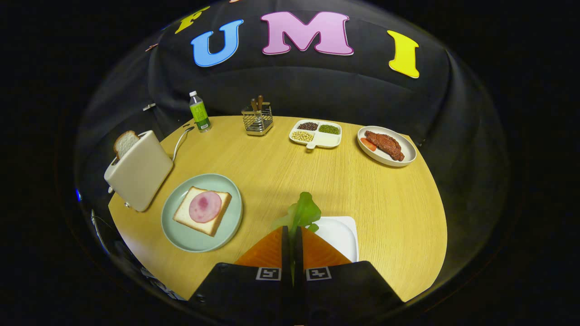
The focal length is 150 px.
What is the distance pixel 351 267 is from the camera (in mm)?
63

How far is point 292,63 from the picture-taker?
0.465m

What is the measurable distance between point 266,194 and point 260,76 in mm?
590

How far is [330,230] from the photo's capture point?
0.233 meters

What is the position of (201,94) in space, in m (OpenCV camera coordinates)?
(-0.532, -0.493, 0.632)

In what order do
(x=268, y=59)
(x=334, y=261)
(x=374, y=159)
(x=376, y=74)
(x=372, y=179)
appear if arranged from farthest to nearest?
(x=268, y=59) → (x=376, y=74) → (x=374, y=159) → (x=372, y=179) → (x=334, y=261)

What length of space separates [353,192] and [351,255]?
6.24 inches

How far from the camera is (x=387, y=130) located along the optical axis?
0.451 meters

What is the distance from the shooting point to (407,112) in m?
0.506

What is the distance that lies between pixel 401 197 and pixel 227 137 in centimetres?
59.7

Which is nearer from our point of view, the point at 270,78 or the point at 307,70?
the point at 307,70

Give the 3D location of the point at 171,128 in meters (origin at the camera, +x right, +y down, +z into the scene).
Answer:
(-0.929, -0.353, 0.793)

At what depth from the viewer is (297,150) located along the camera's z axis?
432 mm

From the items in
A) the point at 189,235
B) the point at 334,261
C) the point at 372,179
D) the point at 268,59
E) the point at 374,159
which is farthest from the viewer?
the point at 268,59

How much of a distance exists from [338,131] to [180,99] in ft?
3.334

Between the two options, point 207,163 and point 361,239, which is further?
point 207,163

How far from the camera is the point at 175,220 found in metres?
0.218

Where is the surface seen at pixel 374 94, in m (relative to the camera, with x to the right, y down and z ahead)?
(0.350, -0.369, 0.498)

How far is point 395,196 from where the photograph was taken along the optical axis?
0.930 ft

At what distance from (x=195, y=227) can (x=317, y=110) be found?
660 mm

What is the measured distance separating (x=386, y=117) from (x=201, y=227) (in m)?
0.805

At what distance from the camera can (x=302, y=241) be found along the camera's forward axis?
0.369ft
